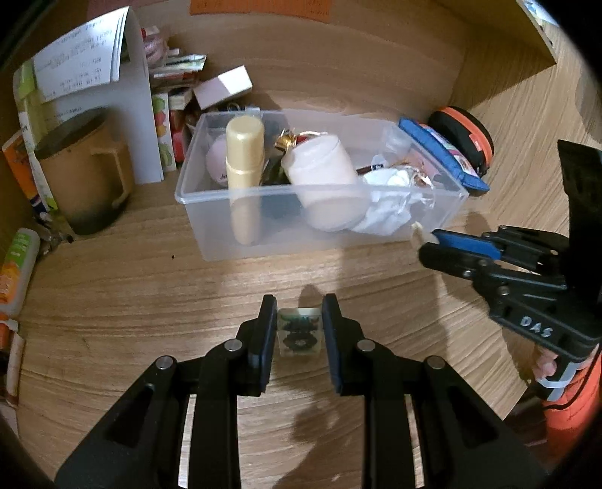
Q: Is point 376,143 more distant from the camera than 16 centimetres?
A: Yes.
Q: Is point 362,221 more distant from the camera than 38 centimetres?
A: No.
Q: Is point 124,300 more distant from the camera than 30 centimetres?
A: No.
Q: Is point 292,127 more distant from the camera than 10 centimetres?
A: Yes.
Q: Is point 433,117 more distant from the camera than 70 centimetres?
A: No.
